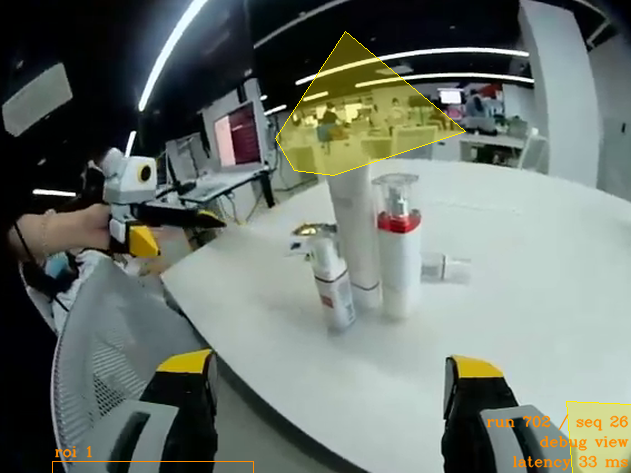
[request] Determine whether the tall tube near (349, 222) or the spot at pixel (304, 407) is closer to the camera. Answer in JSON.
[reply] {"answer": "spot at pixel (304, 407)"}
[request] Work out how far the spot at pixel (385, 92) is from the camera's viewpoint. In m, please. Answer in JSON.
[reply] {"answer_m": 4.938}
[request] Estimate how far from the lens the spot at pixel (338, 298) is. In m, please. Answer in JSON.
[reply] {"answer_m": 0.238}
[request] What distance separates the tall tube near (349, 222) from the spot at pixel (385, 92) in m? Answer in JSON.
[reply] {"answer_m": 6.165}
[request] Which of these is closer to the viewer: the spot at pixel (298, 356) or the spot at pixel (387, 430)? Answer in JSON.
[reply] {"answer": "spot at pixel (387, 430)"}
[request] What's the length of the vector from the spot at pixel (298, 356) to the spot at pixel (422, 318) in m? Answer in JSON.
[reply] {"answer_m": 0.154}
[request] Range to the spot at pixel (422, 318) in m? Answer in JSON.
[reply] {"answer_m": 0.251}
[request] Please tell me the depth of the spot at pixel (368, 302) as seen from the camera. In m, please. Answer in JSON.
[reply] {"answer_m": 0.288}
